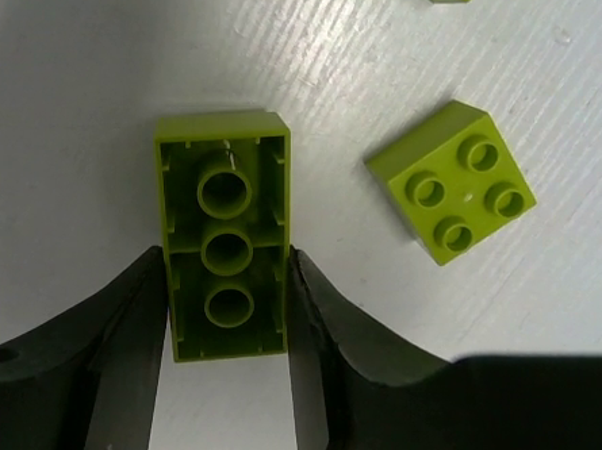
**Question:** Which way would a fan aimed from the lime brick at (221, 162) at the lime-green brick at (449, 173) push the air, left or right as seen by the camera?
**Answer:** right

**Question:** To push the lime brick at (221, 162) away from the lime-green brick at (449, 173), should I put my hand on the left or right side of the lime brick at (221, 162), as seen from the camera?
**Answer:** right

